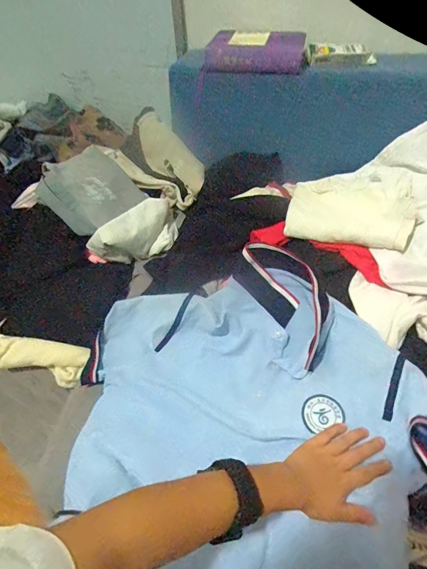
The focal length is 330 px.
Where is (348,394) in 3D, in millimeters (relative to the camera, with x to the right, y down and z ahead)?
(187, 153, 459)

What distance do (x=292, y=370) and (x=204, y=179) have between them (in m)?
0.46

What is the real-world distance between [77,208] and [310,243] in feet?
1.51

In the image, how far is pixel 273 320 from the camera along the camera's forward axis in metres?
0.55

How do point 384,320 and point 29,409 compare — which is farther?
point 29,409

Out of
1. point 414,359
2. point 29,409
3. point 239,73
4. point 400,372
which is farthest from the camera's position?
point 29,409

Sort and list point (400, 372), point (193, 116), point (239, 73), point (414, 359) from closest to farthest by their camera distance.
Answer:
point (400, 372) < point (414, 359) < point (239, 73) < point (193, 116)

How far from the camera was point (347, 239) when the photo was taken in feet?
1.83

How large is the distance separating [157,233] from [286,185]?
0.30 metres

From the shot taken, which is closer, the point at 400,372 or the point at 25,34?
the point at 400,372

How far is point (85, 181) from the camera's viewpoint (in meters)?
0.67

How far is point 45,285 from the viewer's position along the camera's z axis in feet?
2.42

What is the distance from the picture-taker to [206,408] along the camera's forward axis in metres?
0.50

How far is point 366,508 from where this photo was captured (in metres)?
0.35

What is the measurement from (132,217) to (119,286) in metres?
0.20

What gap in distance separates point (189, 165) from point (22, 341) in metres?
0.51

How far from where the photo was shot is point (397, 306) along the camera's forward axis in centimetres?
50.8

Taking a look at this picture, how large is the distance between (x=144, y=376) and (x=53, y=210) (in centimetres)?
39.8

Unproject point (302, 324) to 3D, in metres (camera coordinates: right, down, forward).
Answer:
(0.144, 0.064, 0.535)

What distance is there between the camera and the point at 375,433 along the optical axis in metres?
0.42

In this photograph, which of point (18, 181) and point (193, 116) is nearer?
point (193, 116)

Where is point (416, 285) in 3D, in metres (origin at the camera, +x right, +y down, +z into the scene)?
(0.317, 0.001, 0.518)

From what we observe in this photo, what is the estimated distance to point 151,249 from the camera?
2.309ft
